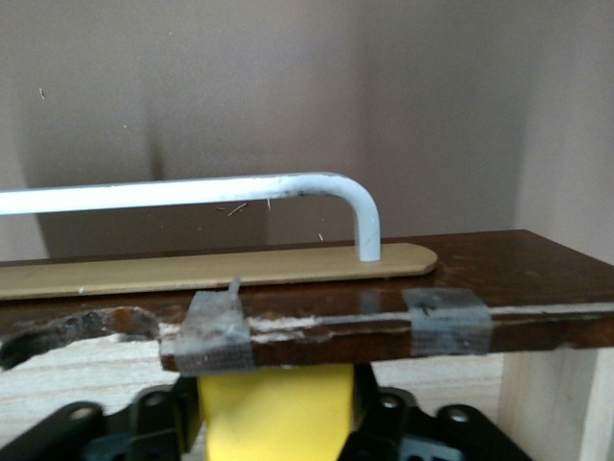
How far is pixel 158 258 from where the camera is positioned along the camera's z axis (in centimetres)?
14.4

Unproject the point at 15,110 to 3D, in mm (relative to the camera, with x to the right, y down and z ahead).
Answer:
(-202, -83, 253)

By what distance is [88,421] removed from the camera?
10.4 centimetres

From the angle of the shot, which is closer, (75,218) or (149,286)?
(149,286)

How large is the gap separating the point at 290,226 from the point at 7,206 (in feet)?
0.595

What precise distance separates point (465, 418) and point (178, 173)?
235 mm

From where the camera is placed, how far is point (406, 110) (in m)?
0.258

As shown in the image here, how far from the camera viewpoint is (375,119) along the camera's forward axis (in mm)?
259

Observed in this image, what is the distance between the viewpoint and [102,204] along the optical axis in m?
0.121

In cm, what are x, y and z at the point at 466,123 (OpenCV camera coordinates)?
(11.1, -7.7, 26.1)

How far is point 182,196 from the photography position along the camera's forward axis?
121 mm

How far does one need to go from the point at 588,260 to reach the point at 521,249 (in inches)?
0.86

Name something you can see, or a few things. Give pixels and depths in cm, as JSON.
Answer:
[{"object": "yellow block", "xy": [275, 416], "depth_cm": 12.4}]

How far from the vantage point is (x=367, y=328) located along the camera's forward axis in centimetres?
9.6

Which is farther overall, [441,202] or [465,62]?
[441,202]

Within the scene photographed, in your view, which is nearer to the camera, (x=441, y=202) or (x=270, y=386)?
(x=270, y=386)

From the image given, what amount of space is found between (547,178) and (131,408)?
29.7cm

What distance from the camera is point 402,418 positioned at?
4.19 inches
